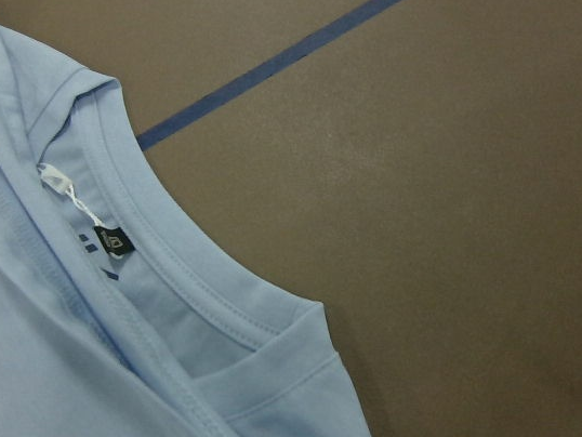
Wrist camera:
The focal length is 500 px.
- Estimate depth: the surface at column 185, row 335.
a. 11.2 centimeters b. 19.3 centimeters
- b
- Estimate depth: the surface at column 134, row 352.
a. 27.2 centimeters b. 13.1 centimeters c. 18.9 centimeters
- c
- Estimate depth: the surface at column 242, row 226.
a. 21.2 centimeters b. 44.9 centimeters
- a
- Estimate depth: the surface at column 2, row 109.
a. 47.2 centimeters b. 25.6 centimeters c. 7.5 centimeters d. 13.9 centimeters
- b
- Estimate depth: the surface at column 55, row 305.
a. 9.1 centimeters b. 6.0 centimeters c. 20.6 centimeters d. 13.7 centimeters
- c
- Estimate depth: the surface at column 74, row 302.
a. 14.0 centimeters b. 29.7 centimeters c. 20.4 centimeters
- c
